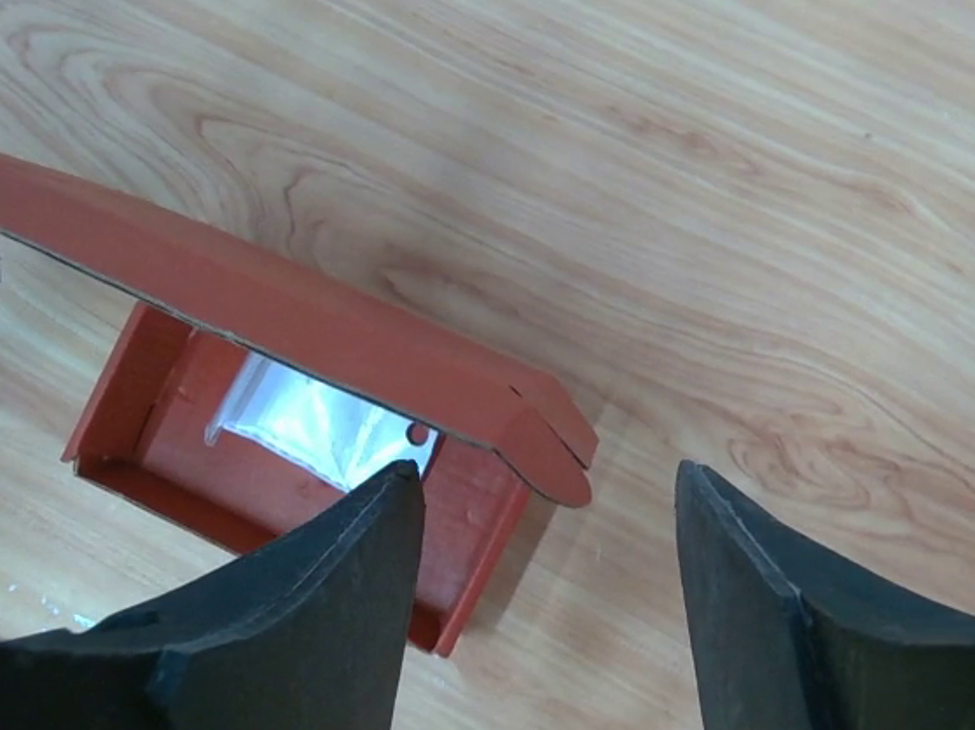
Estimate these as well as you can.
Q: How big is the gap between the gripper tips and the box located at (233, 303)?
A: 0.063 metres
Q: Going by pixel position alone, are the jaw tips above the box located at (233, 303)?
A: no
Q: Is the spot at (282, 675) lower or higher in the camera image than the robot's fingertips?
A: lower
